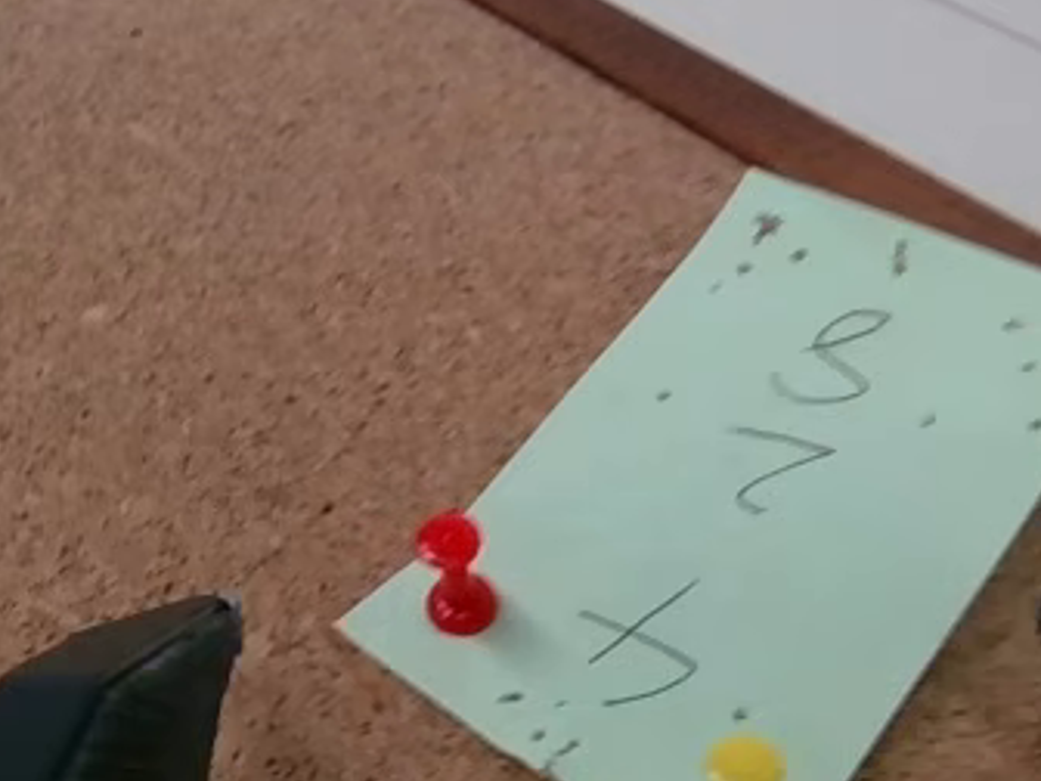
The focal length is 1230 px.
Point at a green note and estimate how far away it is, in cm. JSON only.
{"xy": [785, 506], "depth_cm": 13.4}
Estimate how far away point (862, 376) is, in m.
0.135
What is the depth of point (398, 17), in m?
0.224
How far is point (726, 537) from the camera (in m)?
0.133
